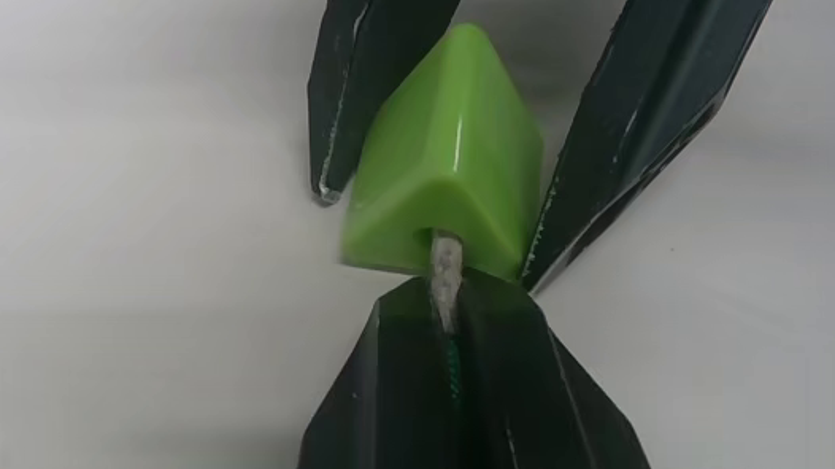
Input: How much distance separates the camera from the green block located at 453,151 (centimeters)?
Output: 9.1 centimeters
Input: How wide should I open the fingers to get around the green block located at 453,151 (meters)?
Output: 0.031 meters
